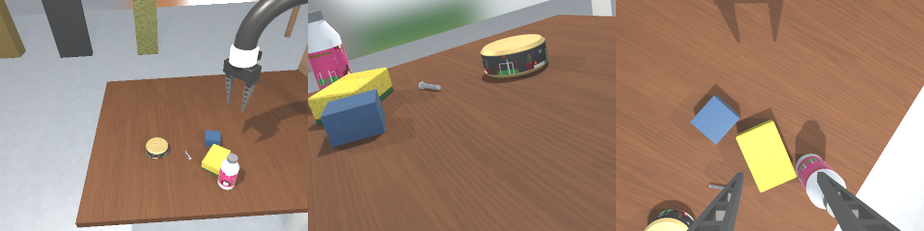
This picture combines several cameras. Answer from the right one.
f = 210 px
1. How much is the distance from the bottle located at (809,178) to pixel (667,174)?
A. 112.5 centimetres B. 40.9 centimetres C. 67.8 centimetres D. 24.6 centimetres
D.
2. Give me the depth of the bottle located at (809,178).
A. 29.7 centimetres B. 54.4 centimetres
A.
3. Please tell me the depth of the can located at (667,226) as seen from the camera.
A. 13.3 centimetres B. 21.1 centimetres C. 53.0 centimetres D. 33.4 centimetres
D.
